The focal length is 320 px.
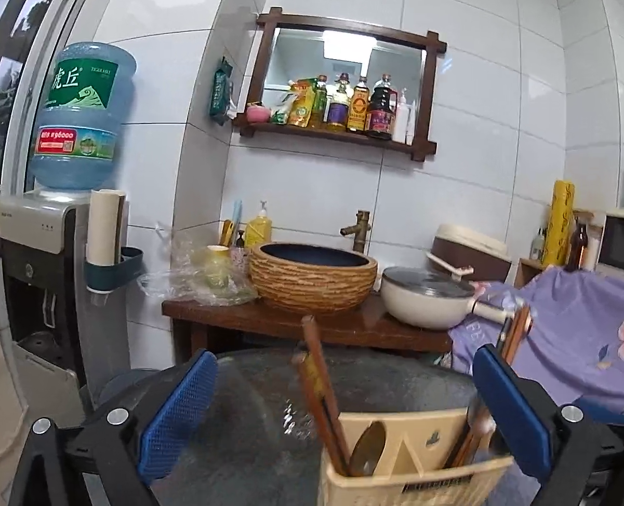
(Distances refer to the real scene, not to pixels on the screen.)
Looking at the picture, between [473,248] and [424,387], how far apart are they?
0.592 m

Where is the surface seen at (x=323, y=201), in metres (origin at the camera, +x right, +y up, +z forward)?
(0.042, 0.196, 1.209)

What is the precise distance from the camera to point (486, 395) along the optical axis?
0.298 ft

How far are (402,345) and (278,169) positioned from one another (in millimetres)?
787

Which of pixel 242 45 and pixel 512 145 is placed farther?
pixel 512 145

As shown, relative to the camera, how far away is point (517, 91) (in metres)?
1.082

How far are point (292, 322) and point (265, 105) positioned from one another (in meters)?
0.850

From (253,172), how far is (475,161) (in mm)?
898

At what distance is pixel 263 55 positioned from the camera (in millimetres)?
1093

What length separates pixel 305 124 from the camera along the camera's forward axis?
3.536 ft

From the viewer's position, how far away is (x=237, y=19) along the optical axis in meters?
0.887

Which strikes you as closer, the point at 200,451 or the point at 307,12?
the point at 200,451

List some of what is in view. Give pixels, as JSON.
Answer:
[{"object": "chopsticks", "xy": [319, 388]}]

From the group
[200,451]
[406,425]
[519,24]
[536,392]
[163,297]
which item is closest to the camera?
[536,392]

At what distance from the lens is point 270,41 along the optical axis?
1081 millimetres

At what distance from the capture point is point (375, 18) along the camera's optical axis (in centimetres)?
107.1

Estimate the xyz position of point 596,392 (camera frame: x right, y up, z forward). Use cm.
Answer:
(69.8, -35.2, 49.6)

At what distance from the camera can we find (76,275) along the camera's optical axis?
61.1 cm
